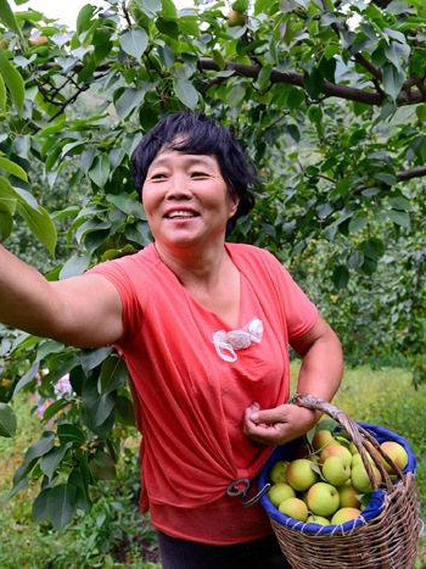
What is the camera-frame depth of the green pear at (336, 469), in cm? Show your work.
Edges: (336, 455), (336, 486)
Actual size across the line of sight ≈ 7.1 cm
Size in the image = 486 - 455 = 31 px
Focal length ≈ 560 px
Distance from the camera = focal length × actual size / size in the image = 560 × 7.1 / 31 = 128.3 cm
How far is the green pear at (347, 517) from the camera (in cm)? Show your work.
Edges: (330, 521), (360, 510)
Actual size across the line of sight ≈ 7.0 cm
Size in the image = √((360 - 330)² + (521 - 510)²) = 32 px
Distance from the camera = focal length × actual size / size in the image = 560 × 7.0 / 32 = 122.5 cm
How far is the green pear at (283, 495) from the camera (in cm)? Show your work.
Edges: (269, 501), (291, 487)
Actual size across the line of sight ≈ 6.1 cm
Size in the image = √((291 - 269)² + (501 - 487)²) = 26 px
Distance from the camera = focal length × actual size / size in the image = 560 × 6.1 / 26 = 131.4 cm
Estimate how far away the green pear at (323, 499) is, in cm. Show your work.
Edges: (322, 481), (322, 516)
Actual size across the line of sight ≈ 7.8 cm
Size in the image = 516 - 481 = 35 px
Distance from the camera = focal length × actual size / size in the image = 560 × 7.8 / 35 = 124.8 cm
